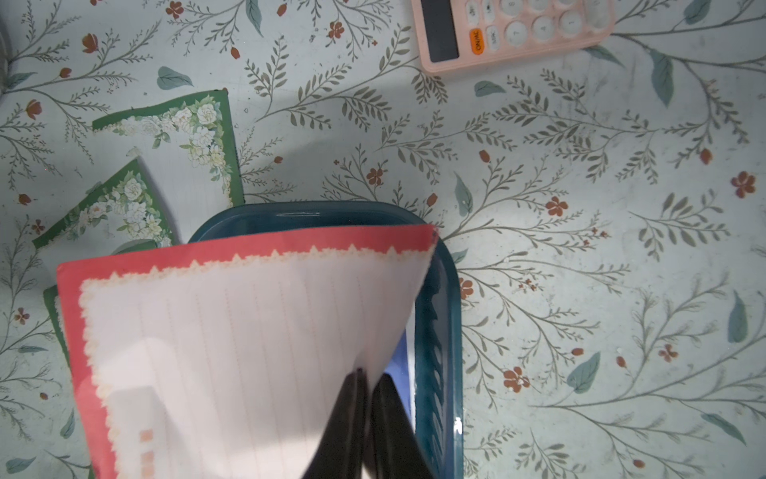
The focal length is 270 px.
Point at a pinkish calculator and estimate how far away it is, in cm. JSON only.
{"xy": [469, 32], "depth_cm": 19.3}
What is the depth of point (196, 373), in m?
0.091
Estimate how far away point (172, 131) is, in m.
0.226
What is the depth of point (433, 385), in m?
0.195
